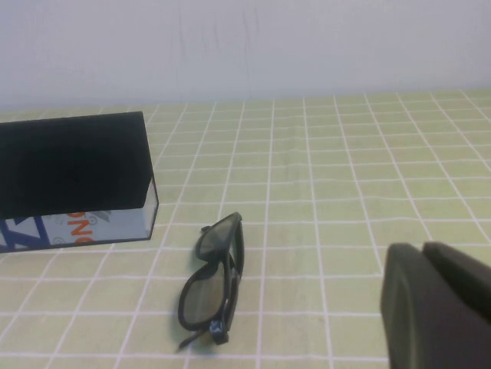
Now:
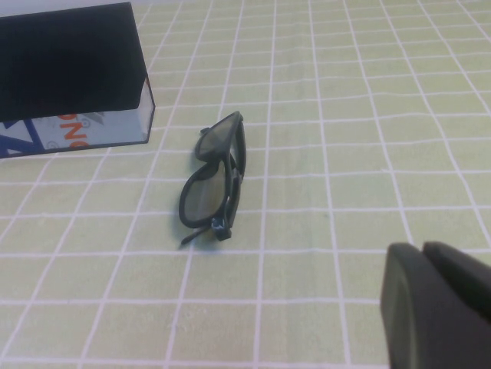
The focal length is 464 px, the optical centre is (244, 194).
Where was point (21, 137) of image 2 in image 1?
[29, 233]
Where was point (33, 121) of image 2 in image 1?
[42, 217]
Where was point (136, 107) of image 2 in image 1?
[141, 206]
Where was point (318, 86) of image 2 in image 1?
[313, 187]
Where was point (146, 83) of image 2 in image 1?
[151, 182]
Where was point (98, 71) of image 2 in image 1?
[108, 173]
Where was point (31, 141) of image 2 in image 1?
[38, 236]
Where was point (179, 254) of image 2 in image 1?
[177, 357]
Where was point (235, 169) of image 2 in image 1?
[233, 269]
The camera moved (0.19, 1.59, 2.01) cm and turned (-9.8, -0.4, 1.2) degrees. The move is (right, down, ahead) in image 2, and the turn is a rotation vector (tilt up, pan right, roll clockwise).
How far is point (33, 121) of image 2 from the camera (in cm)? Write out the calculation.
In image 1: (42, 217)
Lens distortion: small
Without the rotation = (42, 217) rotated by (9.8, 0.4, -1.2) degrees = (44, 142)
Disparity in y = 142 - 121 = 21 px
Pixels from centre = 142 - 194 = -52 px
Depth = (focal length * move down - pixels from centre * move ahead) / disparity = (464 * 1.59 - (-52) * 2.01) / 21 = (737.76 - (-104.52)) / 21 = 842.28 / 21 = 40.1 cm
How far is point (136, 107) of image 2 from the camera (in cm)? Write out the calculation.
In image 1: (141, 206)
Lens distortion: small
Without the rotation = (141, 206) rotated by (9.8, 0.4, -1.2) degrees = (143, 128)
Disparity in y = 128 - 107 = 21 px
Pixels from centre = 128 - 194 = -66 px
Depth = (focal length * move down - pixels from centre * move ahead) / disparity = (464 * 1.59 - (-66) * 2.01) / 21 = (737.76 - (-132.66)) / 21 = 870.42 / 21 = 41.4 cm
